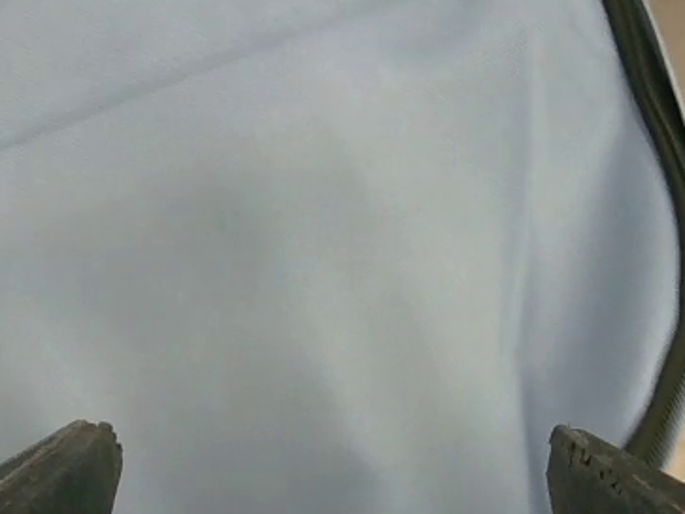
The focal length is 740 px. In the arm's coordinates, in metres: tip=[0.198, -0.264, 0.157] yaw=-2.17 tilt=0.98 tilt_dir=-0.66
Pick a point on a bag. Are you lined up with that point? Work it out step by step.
Bag: pixel (312, 191)
Where the gripper would land if lowered vertically: (313, 441)
Error right in the picture: about -0.001 m
Error up in the picture: about 0.072 m
Picture right, in the arm's axes = (cos(yaw), sin(yaw)) = (cos(-2.17), sin(-2.17)) = (-0.564, -0.826)
Picture up, in the arm's axes = (-sin(yaw), cos(yaw)) = (0.826, -0.564)
Move = error right * picture right + error up * picture up = -0.001 * (-0.564, -0.826) + 0.072 * (0.826, -0.564) = (0.060, -0.040) m
Goal = tip + move = (0.198, -0.264) + (0.060, -0.040) = (0.258, -0.304) m
Length of the move = sqrt(0.060^2 + (-0.040)^2) = 0.072 m
Lined up (within 0.02 m)? 0.072 >= 0.02, so no
